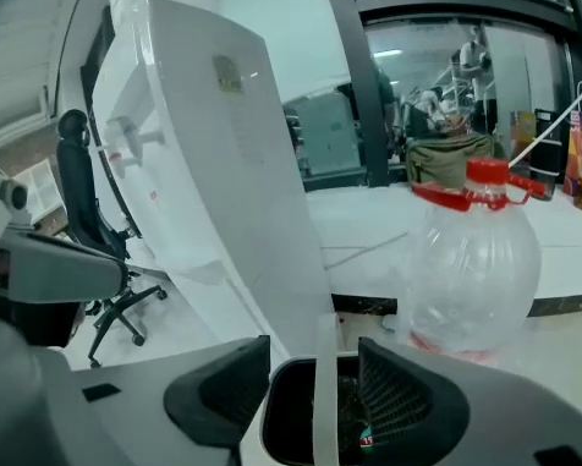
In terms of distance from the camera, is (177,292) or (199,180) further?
(177,292)

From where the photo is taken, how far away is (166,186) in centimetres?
28.4

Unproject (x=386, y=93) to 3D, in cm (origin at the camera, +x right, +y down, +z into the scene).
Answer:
(33.9, -52.8, 54.6)

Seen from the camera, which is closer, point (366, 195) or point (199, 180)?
point (199, 180)

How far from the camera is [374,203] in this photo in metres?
0.51

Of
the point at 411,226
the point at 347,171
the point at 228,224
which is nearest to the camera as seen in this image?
the point at 228,224

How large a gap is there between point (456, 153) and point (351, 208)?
33.0 cm

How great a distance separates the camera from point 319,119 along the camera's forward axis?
0.89 m

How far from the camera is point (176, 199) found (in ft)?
0.93

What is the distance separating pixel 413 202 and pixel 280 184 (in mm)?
365

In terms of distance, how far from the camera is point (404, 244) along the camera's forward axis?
426 mm

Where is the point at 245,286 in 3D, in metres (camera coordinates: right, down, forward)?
(-0.076, 0.087, 0.292)

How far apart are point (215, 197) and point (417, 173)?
509 millimetres

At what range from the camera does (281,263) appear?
37.8 centimetres

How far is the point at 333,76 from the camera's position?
0.56m

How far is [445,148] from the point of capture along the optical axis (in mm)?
365

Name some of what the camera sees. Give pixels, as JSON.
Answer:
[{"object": "bottle", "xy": [483, 264]}]

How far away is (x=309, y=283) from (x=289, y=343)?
16.6 centimetres
